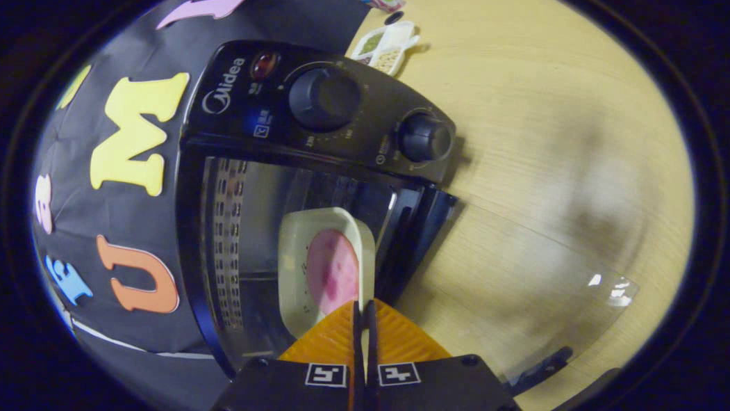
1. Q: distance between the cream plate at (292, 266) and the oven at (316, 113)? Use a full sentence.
The cream plate at (292, 266) and the oven at (316, 113) are 20.6cm apart.
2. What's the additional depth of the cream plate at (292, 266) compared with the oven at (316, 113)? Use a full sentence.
From the camera, the cream plate at (292, 266) is more distant than the oven at (316, 113) by 15.2cm.
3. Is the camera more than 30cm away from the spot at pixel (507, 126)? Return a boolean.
False
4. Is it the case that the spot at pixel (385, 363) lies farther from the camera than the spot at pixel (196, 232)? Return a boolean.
False
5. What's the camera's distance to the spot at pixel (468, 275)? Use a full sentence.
The depth of the spot at pixel (468, 275) is 17.2cm.
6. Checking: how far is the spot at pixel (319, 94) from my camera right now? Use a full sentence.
The estimated depth of the spot at pixel (319, 94) from the camera is 8.3cm.
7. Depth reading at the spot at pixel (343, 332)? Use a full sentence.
In camera coordinates, the spot at pixel (343, 332) has a depth of 9.9cm.
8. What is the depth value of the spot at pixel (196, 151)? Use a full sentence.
The spot at pixel (196, 151) sits 7.6cm from the camera.
